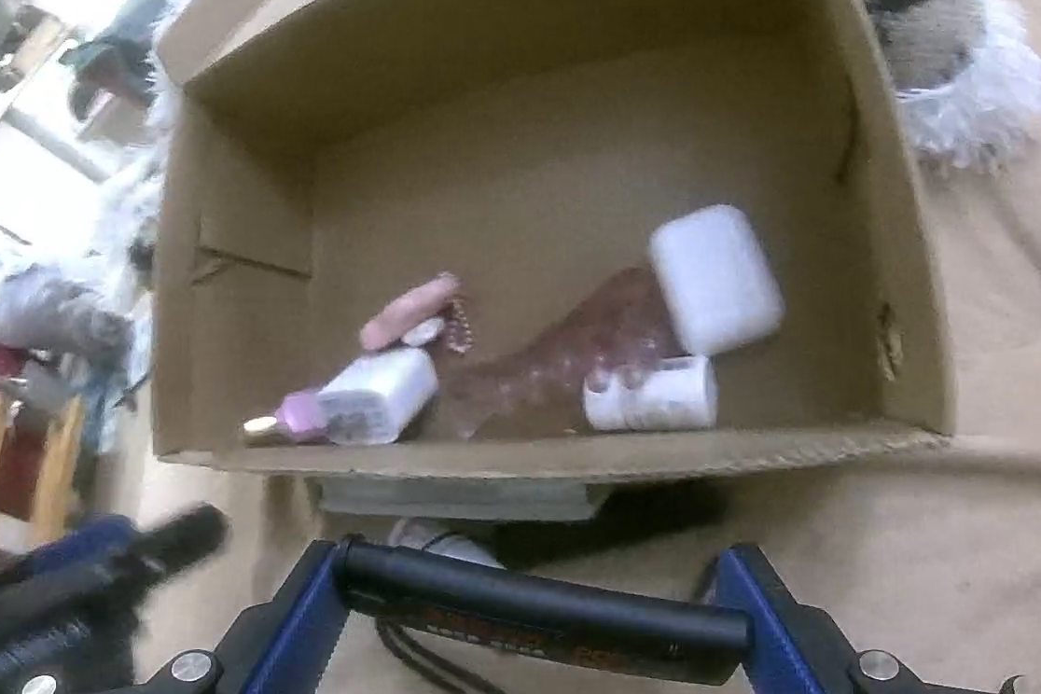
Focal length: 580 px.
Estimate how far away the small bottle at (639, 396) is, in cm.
21.8
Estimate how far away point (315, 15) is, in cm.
18.3
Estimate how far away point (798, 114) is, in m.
0.204
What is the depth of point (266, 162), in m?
0.269
